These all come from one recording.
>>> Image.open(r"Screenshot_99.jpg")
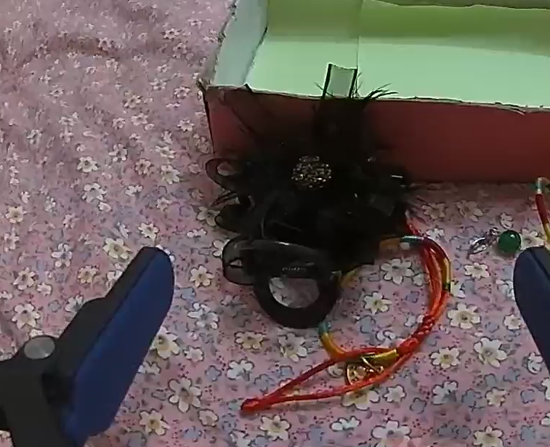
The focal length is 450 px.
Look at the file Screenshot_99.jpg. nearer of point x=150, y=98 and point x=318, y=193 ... Point x=318, y=193
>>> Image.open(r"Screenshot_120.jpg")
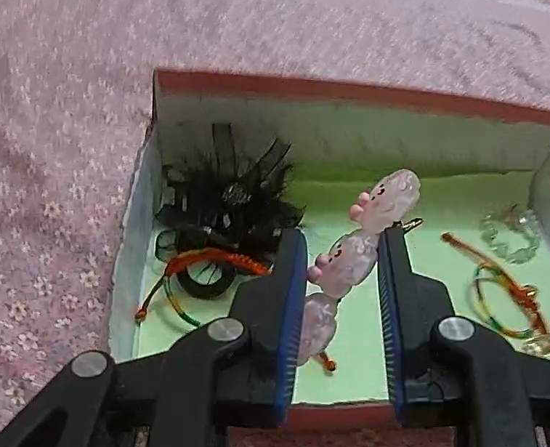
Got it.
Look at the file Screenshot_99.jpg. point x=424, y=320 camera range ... 151 mm
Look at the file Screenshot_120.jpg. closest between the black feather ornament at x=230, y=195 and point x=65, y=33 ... The black feather ornament at x=230, y=195
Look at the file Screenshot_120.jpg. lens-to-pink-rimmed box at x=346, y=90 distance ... 241 mm
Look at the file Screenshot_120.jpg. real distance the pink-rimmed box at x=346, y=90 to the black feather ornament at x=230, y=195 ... 88 mm
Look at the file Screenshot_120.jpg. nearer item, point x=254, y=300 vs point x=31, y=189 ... Point x=254, y=300
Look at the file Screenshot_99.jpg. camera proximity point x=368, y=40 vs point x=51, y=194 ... Point x=51, y=194
